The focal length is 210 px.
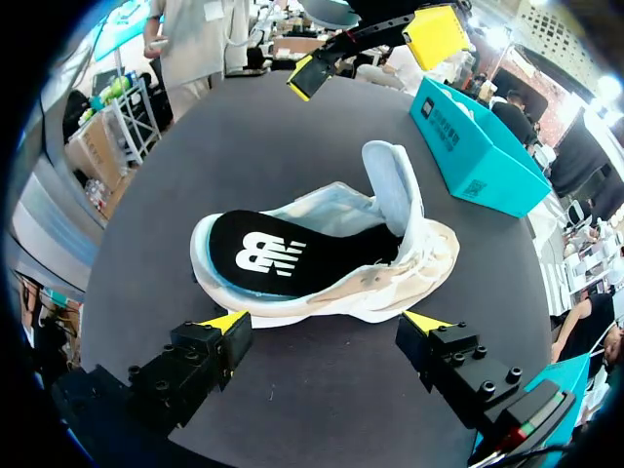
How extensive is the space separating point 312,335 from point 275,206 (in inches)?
6.78

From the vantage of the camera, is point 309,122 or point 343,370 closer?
point 343,370

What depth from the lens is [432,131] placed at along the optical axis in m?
0.397

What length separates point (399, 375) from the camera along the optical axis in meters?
0.188

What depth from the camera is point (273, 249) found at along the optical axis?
14.3cm

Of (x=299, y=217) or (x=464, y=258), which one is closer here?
(x=299, y=217)

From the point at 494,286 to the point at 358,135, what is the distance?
396mm

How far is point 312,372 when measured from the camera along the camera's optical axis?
0.595 ft

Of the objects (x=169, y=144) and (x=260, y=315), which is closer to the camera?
(x=260, y=315)

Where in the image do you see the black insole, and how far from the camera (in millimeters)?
(283,255), 147 millimeters

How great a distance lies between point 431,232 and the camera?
7.52 inches

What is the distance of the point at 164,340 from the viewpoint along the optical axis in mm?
163

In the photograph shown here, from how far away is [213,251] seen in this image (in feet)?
0.355

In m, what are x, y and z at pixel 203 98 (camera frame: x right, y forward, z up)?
(-0.370, 0.424, 0.424)

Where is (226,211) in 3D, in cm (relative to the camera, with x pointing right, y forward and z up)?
(-13.7, 25.7, 4.0)

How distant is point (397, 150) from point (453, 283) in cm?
24.3

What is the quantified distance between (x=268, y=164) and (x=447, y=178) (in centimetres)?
34.3

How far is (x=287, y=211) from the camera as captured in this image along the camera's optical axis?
0.165 meters
